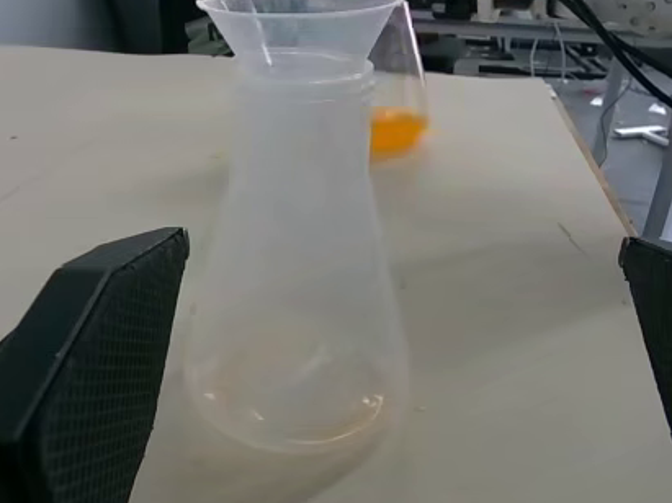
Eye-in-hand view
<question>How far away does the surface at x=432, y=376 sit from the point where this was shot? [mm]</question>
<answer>237 mm or so.</answer>
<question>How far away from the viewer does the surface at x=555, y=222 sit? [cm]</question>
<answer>36.2 cm.</answer>
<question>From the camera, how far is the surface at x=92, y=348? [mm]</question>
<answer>Close to 68 mm.</answer>
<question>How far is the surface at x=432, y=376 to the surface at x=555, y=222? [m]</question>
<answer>approx 0.166 m</answer>
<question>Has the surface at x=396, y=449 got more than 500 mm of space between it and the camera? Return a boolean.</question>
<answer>False</answer>
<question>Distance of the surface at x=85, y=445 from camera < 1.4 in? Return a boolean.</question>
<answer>False</answer>
